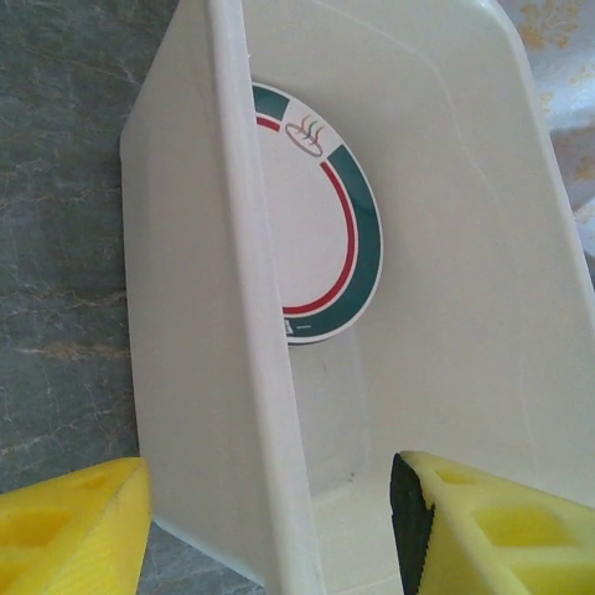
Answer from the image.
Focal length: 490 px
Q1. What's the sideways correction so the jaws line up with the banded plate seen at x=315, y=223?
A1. right by 3.2cm

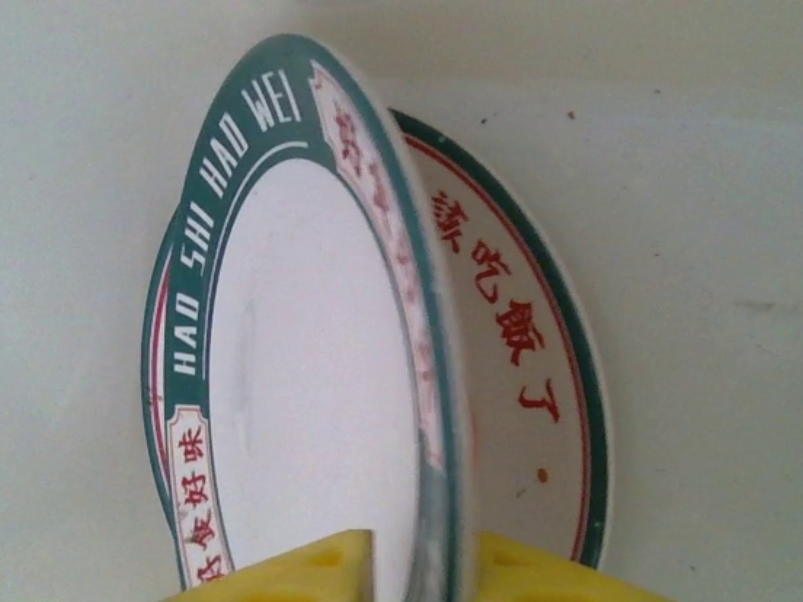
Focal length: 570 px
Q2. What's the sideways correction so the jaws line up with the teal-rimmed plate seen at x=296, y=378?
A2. left by 3.5cm

